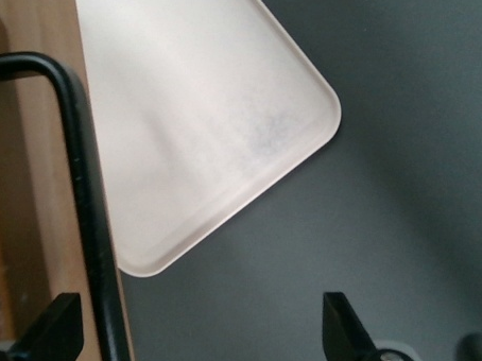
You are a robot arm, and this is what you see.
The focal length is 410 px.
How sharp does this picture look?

It looks a little soft and grainy, without much crisp detail.

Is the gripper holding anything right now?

No, nothing is between its fingers

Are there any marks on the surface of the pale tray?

Yes, there is a faint greyish smudge near its right-hand corner.

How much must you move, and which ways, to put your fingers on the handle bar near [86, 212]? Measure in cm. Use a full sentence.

Using the gripper's own axes, the move from the fingertips to the handle bar near [86, 212] is 3.8 centimeters to the left, 3.6 centimeters up and 0.9 centimeters back.

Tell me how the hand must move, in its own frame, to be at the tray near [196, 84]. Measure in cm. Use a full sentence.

In gripper coordinates, the offset from the fingertips to the tray near [196, 84] is 1.8 centimeters to the left, 9.4 centimeters up and 25.3 centimeters forward.

